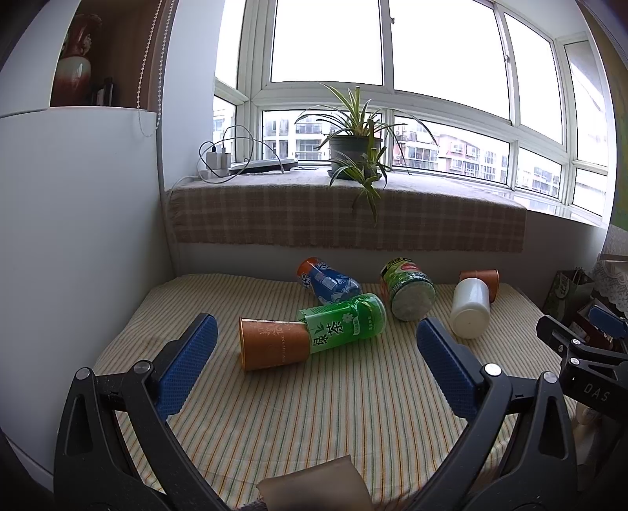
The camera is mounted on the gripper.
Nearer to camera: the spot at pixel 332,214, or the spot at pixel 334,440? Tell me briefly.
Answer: Looks like the spot at pixel 334,440.
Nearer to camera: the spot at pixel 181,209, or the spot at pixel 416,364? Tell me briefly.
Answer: Looks like the spot at pixel 416,364.
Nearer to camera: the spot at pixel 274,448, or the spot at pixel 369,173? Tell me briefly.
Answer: Looks like the spot at pixel 274,448.
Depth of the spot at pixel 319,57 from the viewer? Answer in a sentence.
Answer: The depth is 97.2 cm.
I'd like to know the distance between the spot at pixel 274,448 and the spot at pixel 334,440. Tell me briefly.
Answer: Roughly 6.4 cm.
